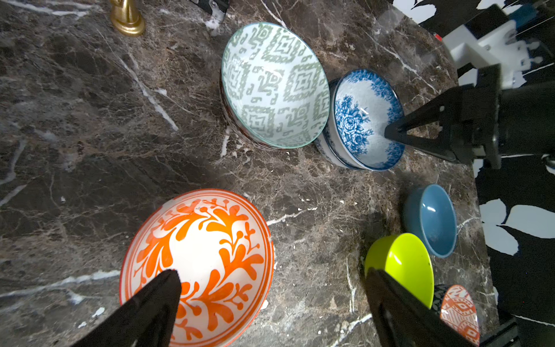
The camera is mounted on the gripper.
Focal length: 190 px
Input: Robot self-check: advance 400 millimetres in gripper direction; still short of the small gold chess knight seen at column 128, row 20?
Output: No
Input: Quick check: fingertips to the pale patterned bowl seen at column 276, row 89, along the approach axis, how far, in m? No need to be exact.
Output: Approx. 0.19 metres
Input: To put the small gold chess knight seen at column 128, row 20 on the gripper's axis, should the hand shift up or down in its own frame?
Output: Up
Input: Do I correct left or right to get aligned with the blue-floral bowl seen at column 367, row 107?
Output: Right
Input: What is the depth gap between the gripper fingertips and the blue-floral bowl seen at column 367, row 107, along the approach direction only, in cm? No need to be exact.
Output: Approx. 21 centimetres
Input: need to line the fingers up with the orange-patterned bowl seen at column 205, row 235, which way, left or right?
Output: Left
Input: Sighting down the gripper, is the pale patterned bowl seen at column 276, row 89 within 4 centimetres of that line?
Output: No
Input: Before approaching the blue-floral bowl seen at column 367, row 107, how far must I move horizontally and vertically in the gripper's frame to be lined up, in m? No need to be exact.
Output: 0.13 metres to the right, then 0.04 metres up
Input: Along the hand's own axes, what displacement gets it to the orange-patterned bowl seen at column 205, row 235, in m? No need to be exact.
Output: 0.07 metres to the left, then 0.06 metres down, then 0.08 metres forward
